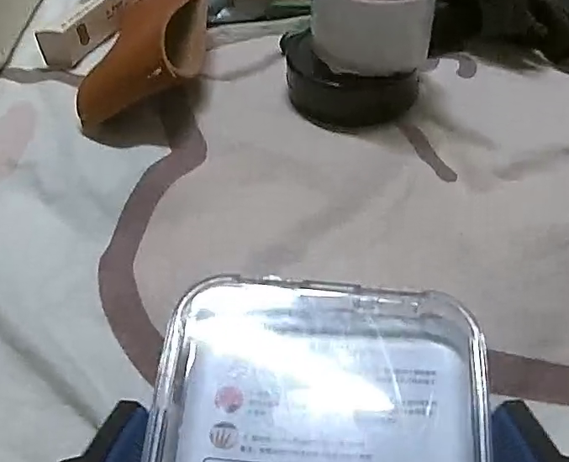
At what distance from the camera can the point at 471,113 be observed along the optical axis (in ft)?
0.554

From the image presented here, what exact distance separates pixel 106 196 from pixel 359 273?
0.277 feet

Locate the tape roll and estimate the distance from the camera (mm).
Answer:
(374, 14), 147 mm

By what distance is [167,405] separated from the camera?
0.111 meters

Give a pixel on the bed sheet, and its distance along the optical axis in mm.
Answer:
[532,237], 138 mm

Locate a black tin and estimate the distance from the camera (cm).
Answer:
(353, 92), 16.1 cm

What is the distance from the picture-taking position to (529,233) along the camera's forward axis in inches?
5.46

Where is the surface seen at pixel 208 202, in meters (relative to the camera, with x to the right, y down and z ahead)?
(-0.023, -0.009, 0.154)

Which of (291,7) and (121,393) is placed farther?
(291,7)

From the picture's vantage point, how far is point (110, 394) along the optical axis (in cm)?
11.8

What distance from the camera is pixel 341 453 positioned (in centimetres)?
10.2

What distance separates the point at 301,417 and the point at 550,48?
175mm

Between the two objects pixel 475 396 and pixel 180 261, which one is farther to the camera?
pixel 180 261

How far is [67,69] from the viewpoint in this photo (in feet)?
0.683

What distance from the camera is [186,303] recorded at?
126mm

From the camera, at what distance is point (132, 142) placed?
0.175 meters

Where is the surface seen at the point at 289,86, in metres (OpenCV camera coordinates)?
(0.001, -0.051, 0.179)

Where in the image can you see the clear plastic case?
[322,455]

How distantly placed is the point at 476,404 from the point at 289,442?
4.3 cm

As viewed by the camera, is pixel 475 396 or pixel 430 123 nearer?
pixel 475 396

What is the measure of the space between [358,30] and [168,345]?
0.108 m
